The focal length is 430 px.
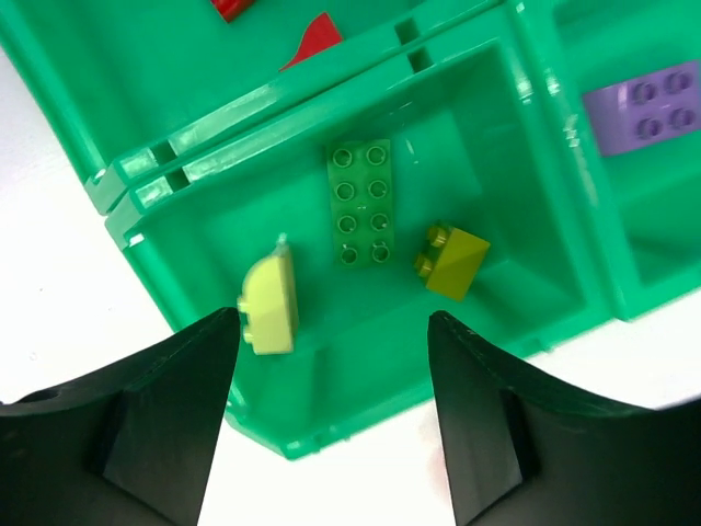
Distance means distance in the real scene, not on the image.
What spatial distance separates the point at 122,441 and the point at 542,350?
145 mm

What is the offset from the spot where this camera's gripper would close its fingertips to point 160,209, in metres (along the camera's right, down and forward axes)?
(-0.061, -0.038, 0.003)

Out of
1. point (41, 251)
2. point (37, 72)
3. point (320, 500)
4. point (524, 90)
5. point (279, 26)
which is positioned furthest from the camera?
point (320, 500)

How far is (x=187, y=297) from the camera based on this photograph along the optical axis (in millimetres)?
191

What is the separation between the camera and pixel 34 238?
0.741ft

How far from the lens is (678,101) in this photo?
0.193m

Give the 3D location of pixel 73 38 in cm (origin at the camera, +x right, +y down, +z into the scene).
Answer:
(-11.9, -10.1, 18.6)

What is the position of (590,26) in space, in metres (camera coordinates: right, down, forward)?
(0.117, -0.116, 0.203)

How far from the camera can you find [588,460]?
0.169 feet

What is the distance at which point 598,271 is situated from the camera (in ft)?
0.498

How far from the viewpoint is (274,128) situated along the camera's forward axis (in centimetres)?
14.0

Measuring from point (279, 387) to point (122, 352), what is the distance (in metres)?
0.098

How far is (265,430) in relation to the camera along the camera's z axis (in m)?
0.186

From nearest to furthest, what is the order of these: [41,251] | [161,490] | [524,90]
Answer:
1. [161,490]
2. [524,90]
3. [41,251]

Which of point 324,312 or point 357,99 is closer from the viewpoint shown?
point 357,99

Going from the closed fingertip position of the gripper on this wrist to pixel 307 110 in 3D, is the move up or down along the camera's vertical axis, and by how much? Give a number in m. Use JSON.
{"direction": "up", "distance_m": 0.069}

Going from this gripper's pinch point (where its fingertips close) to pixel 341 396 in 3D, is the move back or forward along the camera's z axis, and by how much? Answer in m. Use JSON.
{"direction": "forward", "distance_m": 0.034}

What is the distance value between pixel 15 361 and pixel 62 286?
2.20 inches

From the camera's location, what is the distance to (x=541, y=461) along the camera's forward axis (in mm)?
62

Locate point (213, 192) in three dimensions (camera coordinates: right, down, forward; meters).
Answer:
(-0.066, -0.038, 0.212)

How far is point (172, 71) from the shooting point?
205 millimetres

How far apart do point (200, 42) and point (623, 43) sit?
204 mm

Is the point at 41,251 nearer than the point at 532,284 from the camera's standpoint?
No

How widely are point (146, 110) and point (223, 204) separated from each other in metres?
0.058

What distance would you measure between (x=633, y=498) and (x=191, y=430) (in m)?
0.093

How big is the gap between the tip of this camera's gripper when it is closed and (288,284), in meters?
0.067

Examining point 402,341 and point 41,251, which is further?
point 41,251
